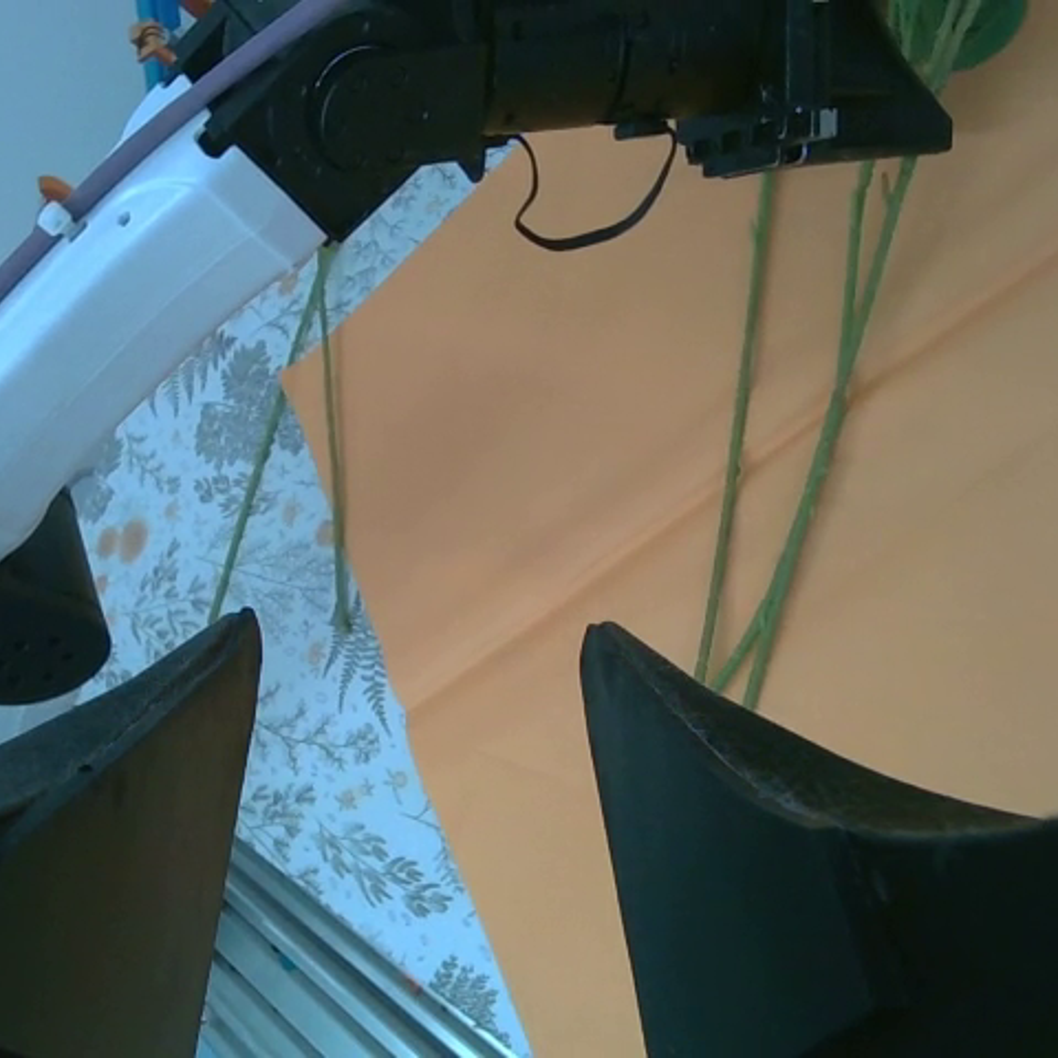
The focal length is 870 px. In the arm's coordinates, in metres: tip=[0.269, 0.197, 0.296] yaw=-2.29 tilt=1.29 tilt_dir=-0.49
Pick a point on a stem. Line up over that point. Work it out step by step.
Stem: pixel (715, 585)
Spot straight below the gripper: (849, 753)
Gap right in the picture ≈ -0.047 m
Gap up in the picture ≈ 0.079 m
Picture right, in the arm's axes = (cos(yaw), sin(yaw)) = (cos(-2.29), sin(-2.29)) = (-0.659, -0.752)
Picture up, in the arm's axes = (-sin(yaw), cos(yaw)) = (0.752, -0.659)
Move = gap right × picture right + gap up × picture up = -0.047 × (-0.659, -0.752) + 0.079 × (0.752, -0.659) = (0.090, -0.017) m
Goal = tip + move = (0.269, 0.197) + (0.090, -0.017) = (0.359, 0.180) m
Length of the move = √(0.090² + (-0.017)²) = 0.092 m
Lined up already (within 0.02 m)? 0.092 ≥ 0.02, so no
